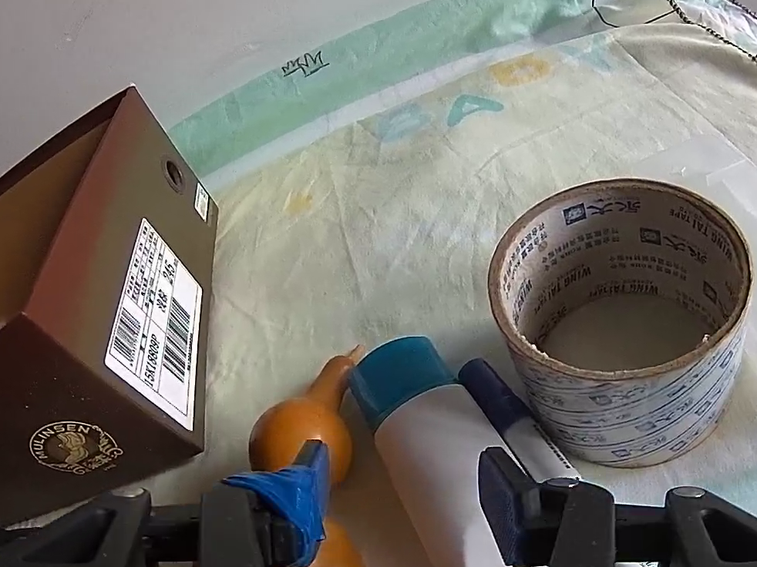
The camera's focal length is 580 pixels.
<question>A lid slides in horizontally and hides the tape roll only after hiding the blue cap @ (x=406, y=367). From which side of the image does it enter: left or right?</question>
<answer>Left</answer>
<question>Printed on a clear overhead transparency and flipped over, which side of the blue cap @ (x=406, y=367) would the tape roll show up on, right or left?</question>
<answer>Left</answer>
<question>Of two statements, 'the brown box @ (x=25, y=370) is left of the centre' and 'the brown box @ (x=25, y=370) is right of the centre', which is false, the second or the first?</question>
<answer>The second</answer>
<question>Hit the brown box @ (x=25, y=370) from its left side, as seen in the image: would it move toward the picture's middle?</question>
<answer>Yes</answer>
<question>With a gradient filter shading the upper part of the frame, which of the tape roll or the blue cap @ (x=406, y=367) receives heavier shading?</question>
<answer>The tape roll</answer>
